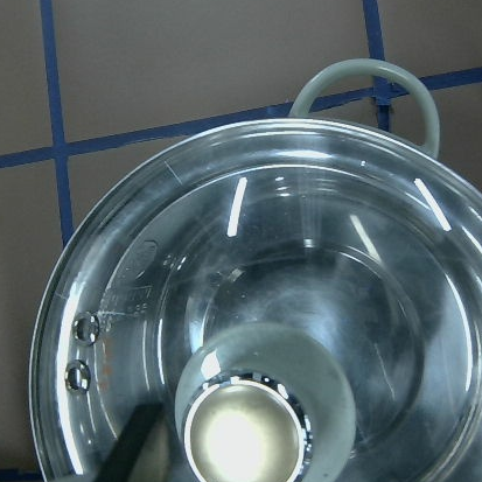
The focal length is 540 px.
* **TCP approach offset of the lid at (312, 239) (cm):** 15.8
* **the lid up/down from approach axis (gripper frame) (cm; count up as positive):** 3.0
